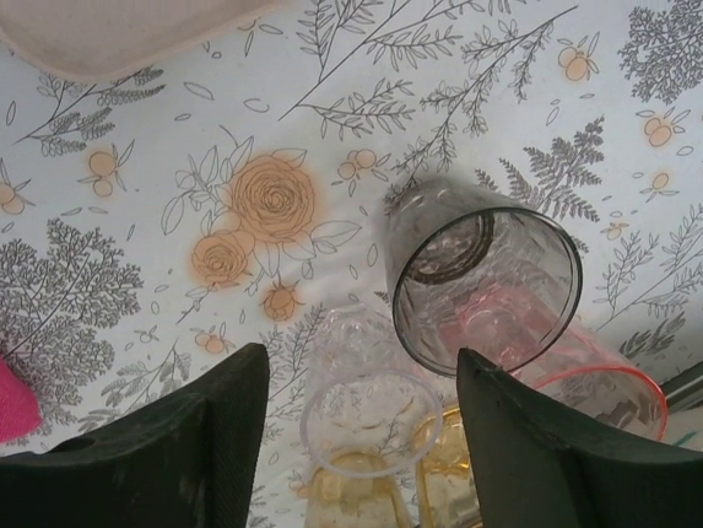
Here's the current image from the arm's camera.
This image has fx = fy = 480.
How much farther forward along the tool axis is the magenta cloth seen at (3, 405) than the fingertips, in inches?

Estimated 1.2 in.

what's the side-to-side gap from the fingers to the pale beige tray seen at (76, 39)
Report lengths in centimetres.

About 11.4 cm to the left.

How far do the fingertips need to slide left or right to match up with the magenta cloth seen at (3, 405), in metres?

My estimate is 0.183 m to the left.

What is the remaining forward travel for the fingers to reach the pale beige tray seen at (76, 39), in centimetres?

11.5 cm or so.

